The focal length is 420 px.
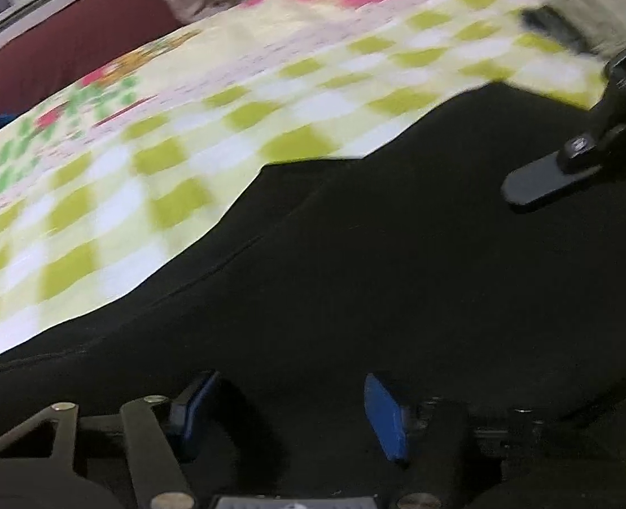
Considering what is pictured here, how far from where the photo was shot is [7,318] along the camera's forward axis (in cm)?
25.8

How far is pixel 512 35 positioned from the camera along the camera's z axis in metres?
0.42

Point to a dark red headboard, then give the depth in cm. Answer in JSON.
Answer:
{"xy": [54, 58], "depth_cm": 153.1}

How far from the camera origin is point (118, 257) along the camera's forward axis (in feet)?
0.91

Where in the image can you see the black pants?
[404,273]

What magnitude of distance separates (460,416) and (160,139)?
416 mm

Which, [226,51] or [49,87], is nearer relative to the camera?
[226,51]

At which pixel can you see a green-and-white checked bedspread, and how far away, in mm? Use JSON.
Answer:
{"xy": [110, 227], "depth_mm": 313}

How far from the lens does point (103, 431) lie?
0.08 meters

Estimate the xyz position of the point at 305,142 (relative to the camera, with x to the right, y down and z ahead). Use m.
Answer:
(-0.006, -0.092, 0.336)

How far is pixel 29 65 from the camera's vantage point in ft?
4.88

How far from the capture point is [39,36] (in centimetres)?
146.4

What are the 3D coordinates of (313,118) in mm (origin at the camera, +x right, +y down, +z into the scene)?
(1, -121, 363)

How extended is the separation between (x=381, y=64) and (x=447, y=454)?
18.43 inches

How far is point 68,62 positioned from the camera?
156.6 cm

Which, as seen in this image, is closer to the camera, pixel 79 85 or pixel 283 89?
pixel 283 89

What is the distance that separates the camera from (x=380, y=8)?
0.61m

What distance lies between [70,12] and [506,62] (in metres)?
1.96

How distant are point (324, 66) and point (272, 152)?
0.747 feet

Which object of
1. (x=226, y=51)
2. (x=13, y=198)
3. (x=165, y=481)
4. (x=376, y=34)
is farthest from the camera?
(x=226, y=51)
